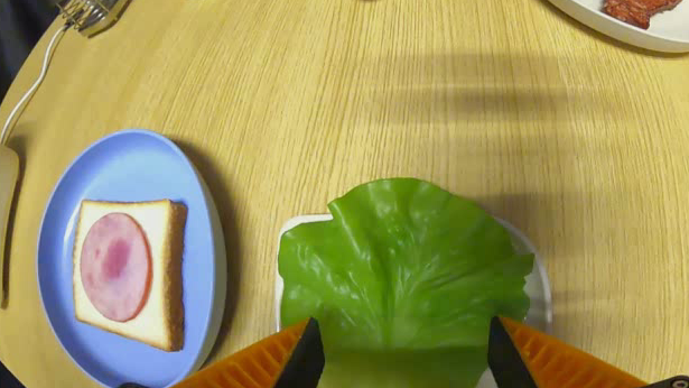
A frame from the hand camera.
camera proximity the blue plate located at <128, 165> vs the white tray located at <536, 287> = white tray
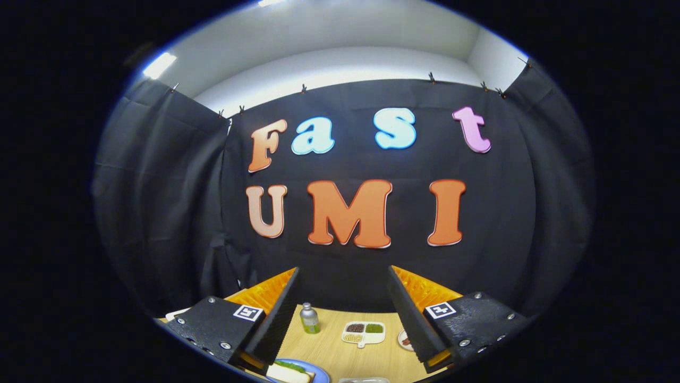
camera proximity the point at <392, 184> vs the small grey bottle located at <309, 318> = small grey bottle located at <309, 318>
